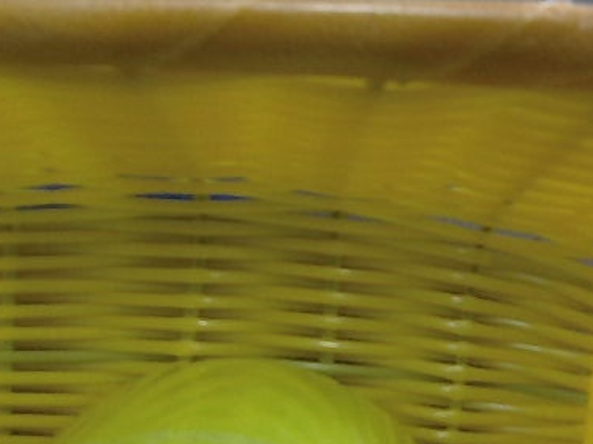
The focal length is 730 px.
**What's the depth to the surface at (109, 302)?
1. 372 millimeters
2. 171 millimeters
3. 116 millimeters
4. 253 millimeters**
2

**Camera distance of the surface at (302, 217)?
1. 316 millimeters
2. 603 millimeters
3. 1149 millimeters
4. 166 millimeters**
4

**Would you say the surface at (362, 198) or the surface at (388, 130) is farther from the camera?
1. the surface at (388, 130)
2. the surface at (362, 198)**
2

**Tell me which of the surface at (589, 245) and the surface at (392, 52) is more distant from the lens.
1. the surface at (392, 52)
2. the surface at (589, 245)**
2

